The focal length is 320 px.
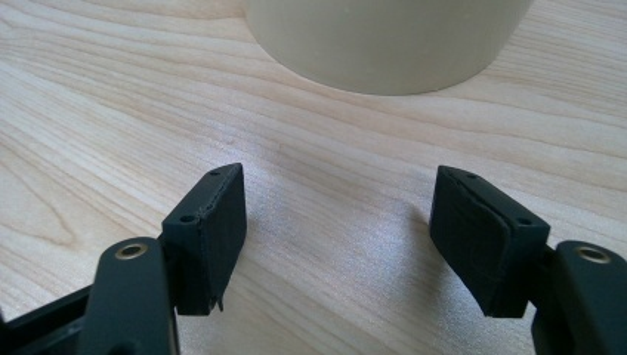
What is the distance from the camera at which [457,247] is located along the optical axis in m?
0.079

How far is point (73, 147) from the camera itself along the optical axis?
0.121m

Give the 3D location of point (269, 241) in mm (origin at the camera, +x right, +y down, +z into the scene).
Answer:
(-14, 21, 104)

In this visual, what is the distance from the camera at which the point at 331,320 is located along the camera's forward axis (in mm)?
93

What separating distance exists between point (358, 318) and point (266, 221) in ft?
0.136

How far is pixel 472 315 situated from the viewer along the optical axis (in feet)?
0.307

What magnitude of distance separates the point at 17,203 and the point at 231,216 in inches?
3.43

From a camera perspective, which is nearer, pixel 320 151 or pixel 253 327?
pixel 253 327

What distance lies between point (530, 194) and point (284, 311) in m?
0.093

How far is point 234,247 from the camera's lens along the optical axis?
0.081m

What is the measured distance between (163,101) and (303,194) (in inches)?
2.85

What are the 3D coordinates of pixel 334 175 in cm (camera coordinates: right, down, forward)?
(0.8, -0.1, 11.6)

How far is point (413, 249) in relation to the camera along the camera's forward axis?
0.103 m

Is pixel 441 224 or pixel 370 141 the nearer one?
pixel 441 224

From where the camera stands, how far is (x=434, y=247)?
0.103 meters

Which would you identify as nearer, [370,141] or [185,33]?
[370,141]

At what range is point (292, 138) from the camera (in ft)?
0.406

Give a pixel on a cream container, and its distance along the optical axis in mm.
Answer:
(385,40), 112 mm
